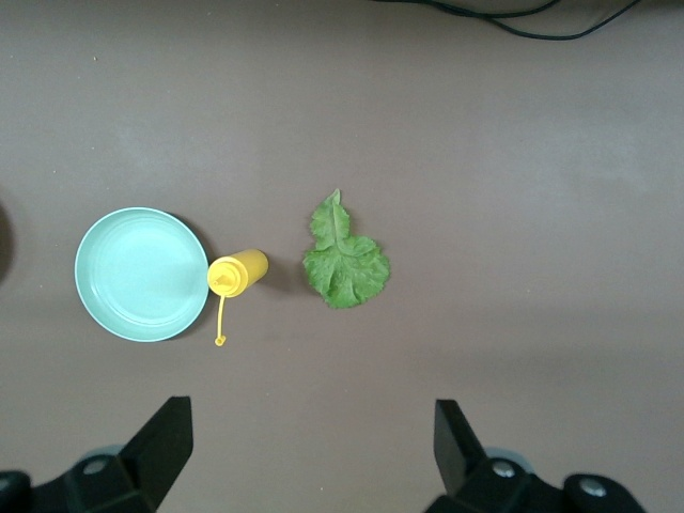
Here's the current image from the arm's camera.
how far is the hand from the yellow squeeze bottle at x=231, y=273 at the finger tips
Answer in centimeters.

~32.7 centimeters

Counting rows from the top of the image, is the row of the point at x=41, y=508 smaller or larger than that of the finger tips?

larger

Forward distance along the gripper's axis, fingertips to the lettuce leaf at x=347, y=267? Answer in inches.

~17.4 inches

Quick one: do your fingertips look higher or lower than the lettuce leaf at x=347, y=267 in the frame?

lower

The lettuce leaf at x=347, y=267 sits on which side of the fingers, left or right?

right

